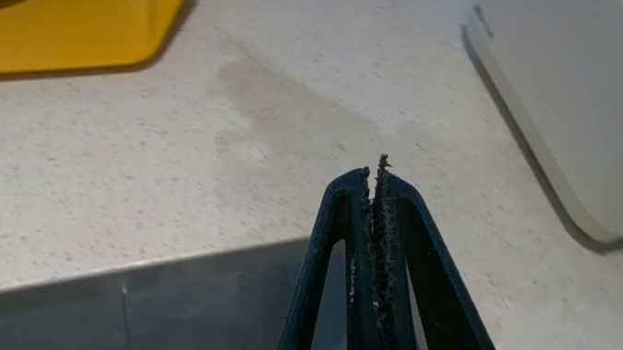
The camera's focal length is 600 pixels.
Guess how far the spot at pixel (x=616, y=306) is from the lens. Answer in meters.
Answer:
0.397 m.
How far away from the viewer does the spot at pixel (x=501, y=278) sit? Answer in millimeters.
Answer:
401 mm.
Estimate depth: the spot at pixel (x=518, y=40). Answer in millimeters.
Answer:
425 mm.
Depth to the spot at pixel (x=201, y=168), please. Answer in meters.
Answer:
0.426 m.
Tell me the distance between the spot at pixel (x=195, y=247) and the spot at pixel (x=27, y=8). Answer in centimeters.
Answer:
25.9 cm.
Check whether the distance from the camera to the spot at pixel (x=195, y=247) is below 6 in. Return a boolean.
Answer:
False
